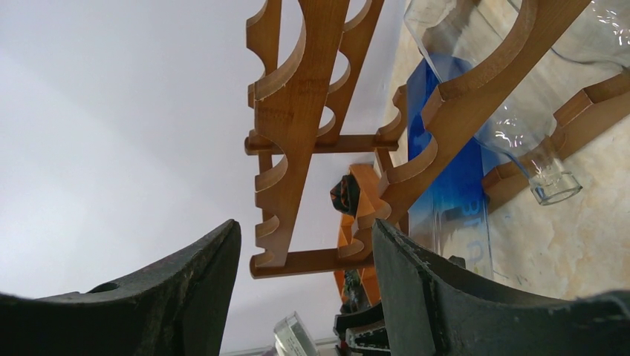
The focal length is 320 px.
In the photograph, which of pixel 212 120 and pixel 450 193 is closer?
pixel 450 193

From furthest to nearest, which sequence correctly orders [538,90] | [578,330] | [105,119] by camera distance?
[105,119], [538,90], [578,330]

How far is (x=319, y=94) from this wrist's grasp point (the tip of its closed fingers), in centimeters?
6.8

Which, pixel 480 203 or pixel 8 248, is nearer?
pixel 480 203

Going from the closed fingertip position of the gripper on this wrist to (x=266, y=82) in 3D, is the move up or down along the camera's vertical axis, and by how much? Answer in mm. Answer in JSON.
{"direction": "up", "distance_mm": 72}

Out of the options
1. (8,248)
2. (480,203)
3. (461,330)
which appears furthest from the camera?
(8,248)

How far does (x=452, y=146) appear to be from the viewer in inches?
9.00

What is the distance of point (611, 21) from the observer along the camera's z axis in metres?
0.192

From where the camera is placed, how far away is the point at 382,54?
23.36 inches

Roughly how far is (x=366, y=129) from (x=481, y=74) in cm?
49.4

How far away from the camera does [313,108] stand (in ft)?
0.581

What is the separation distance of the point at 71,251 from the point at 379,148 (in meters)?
0.694

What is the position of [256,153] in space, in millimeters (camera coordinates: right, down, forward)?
(-98, -45, 538)

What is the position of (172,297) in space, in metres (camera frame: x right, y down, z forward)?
(-0.033, 0.027, 0.073)

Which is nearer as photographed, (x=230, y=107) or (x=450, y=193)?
(x=450, y=193)

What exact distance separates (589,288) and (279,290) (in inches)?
29.39

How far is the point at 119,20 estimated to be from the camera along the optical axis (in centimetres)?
48.9

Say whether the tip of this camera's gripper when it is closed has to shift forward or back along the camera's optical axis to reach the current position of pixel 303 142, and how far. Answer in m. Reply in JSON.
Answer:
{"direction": "forward", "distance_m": 0.053}

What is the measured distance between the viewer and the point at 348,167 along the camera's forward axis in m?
0.712

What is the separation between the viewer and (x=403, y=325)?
10.0cm

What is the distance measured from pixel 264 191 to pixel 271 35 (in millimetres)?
207

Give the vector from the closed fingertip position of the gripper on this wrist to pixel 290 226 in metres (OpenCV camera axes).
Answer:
(-0.020, 0.024, 0.161)

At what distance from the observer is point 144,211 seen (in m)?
0.679

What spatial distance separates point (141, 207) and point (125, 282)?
67.6 cm

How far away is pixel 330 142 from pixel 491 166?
0.285 m

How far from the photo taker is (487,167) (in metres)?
0.323

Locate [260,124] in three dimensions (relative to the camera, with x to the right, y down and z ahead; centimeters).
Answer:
(-3.1, -3.2, 18.3)
